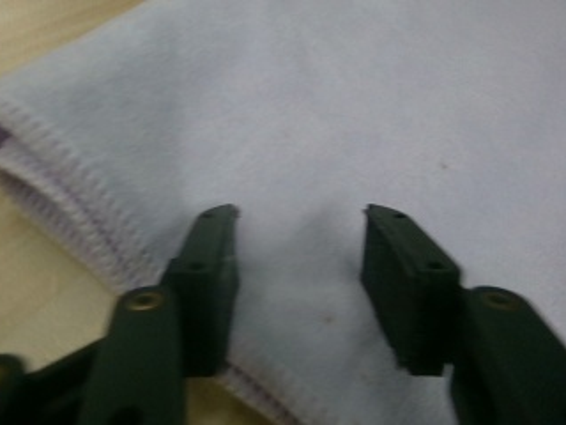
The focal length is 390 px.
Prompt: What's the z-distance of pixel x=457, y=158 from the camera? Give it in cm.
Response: 16.5

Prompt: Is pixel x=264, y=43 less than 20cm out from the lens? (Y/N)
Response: Y

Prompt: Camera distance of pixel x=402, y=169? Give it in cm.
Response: 14.7

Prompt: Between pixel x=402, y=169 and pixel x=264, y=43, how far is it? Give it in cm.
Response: 7.2

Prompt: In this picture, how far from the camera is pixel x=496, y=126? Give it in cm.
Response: 18.1

